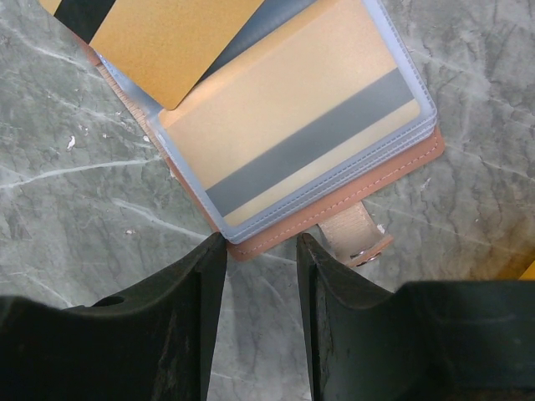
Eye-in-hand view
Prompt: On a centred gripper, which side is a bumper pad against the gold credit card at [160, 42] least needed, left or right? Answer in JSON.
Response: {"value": "right"}

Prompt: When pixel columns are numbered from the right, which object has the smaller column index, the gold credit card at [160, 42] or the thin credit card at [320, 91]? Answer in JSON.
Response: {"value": "the thin credit card"}

